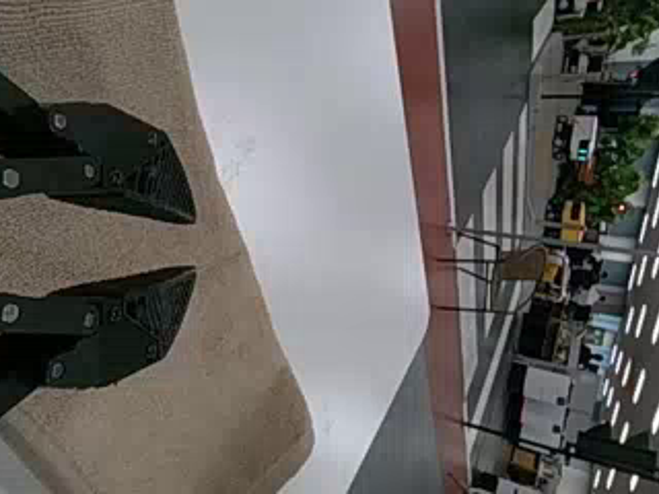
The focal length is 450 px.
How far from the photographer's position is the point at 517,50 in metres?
5.134

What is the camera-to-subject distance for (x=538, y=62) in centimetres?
625.4

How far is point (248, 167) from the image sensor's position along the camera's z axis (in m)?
0.350

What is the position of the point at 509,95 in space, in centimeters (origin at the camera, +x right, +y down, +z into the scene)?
(206.7, -173.6, 500.3)

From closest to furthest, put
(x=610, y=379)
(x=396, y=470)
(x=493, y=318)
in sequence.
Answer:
1. (x=396, y=470)
2. (x=493, y=318)
3. (x=610, y=379)

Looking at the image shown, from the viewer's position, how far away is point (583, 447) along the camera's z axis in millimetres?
4445

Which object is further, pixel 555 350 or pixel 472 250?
pixel 555 350

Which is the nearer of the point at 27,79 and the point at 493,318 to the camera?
the point at 27,79

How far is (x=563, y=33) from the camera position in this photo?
24.925 feet

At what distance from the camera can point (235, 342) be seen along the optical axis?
34.7 centimetres

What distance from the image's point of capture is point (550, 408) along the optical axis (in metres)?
8.010

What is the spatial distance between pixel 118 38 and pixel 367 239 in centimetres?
36.9

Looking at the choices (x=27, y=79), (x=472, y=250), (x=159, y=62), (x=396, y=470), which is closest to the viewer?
(x=27, y=79)

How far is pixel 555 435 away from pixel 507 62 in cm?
667.1

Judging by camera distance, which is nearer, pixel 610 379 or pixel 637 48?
pixel 637 48

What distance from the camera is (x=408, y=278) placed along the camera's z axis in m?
0.686

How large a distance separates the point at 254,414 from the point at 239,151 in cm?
21.9

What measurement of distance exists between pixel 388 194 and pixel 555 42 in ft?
27.443

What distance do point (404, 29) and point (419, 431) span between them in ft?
10.049

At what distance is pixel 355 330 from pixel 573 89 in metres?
8.179

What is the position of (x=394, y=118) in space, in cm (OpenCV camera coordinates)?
(8.3, -16.4, 56.3)

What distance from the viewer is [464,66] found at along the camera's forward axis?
351.2 cm

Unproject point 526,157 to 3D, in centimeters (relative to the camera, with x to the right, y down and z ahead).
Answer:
(282.7, -128.8, 627.4)
